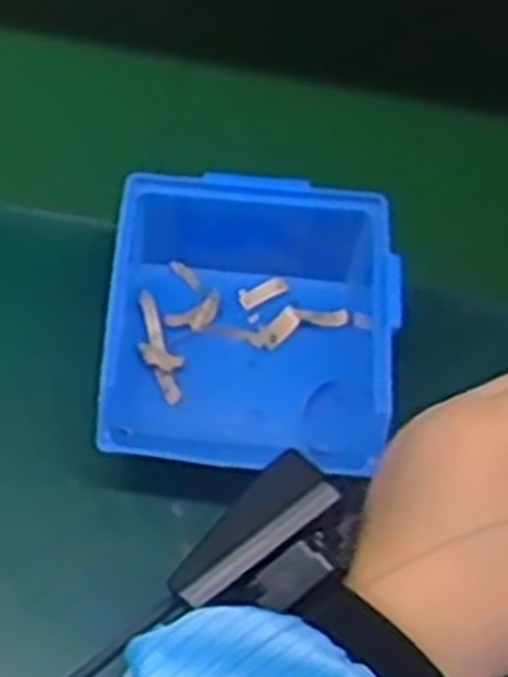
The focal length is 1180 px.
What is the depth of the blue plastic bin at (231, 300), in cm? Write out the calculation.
Endpoints: (105, 319), (403, 319)
Actual span ≈ 13.7 cm
Span in the image = 403 - 105 = 298 px
Depth = focal length × actual span / span in the image = 1180 × 13.7 / 298 = 54.2 cm
